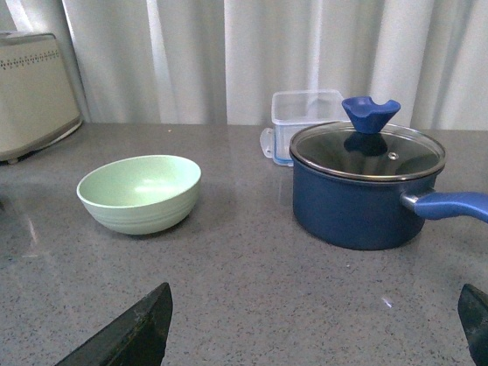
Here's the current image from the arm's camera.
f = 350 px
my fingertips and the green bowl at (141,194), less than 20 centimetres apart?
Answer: No.
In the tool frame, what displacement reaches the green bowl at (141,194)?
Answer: Left by 19.0 centimetres, down by 13.4 centimetres and forward by 32.7 centimetres.
